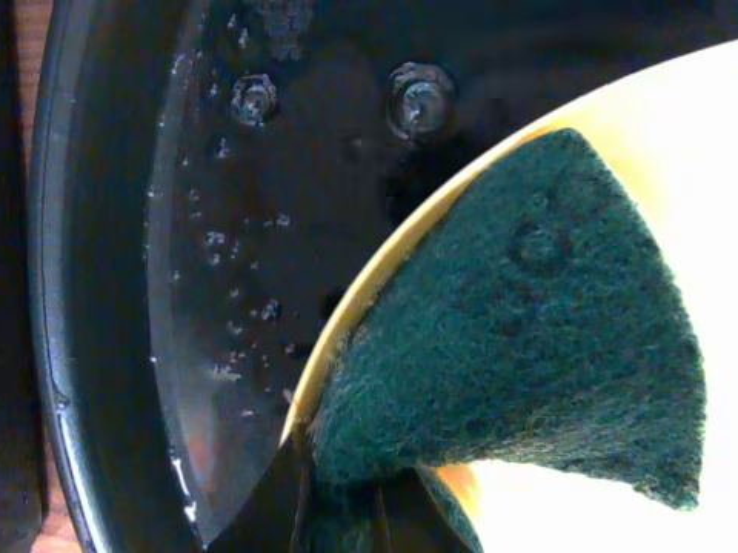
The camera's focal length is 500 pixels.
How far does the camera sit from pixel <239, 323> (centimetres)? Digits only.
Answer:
10
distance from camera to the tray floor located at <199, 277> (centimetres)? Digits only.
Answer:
10
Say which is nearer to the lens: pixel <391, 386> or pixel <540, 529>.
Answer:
pixel <391, 386>
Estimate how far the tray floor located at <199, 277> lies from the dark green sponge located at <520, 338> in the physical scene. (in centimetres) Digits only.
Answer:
6
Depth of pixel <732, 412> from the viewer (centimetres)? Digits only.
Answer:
10
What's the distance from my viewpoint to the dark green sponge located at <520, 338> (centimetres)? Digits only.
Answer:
8
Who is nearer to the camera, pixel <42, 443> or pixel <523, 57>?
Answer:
pixel <523, 57>
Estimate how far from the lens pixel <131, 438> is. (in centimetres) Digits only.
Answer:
10
